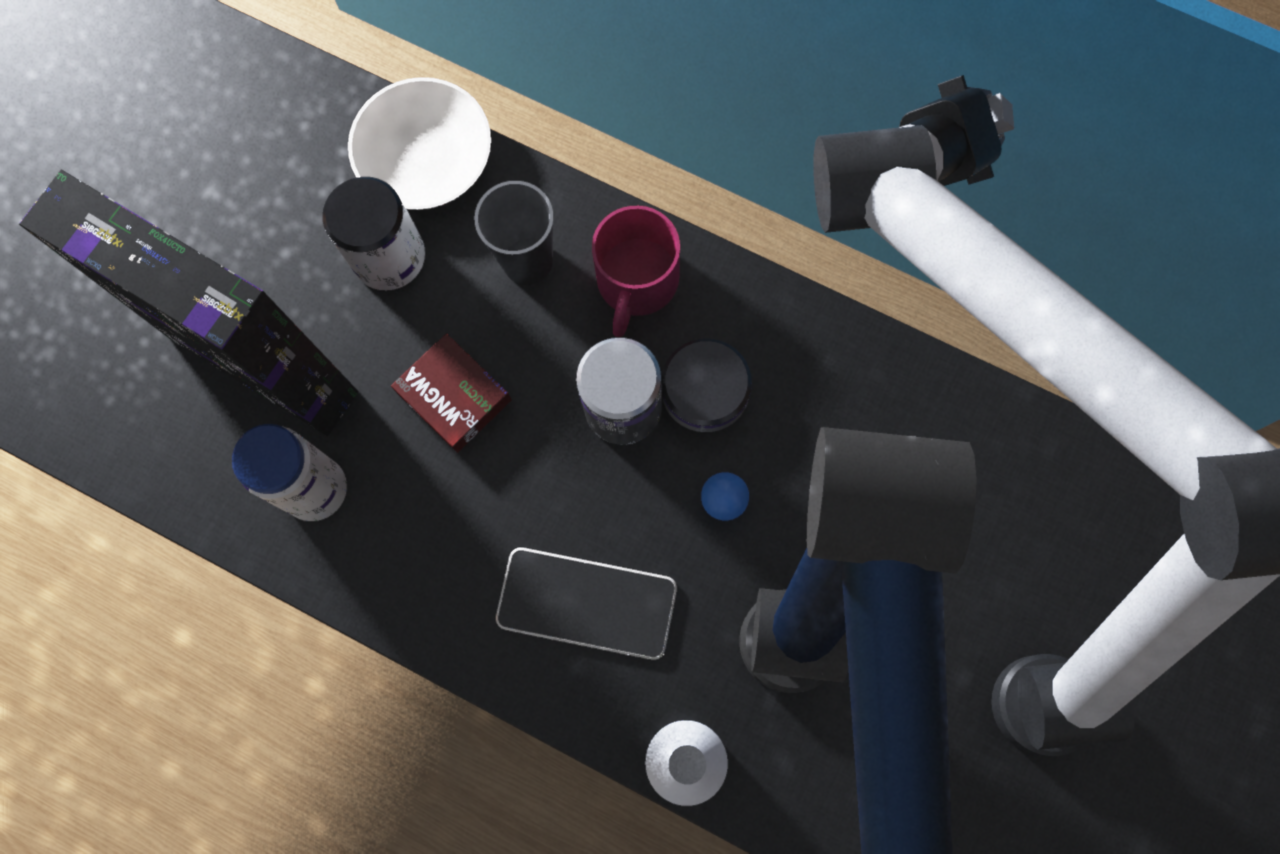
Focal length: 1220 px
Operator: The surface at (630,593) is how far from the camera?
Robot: Roughly 1121 mm.
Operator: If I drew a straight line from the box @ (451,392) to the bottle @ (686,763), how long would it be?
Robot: Roughly 413 mm.
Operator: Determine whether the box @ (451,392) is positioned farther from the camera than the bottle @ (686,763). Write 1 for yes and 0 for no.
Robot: 1
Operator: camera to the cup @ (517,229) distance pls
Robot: Roughly 1189 mm.
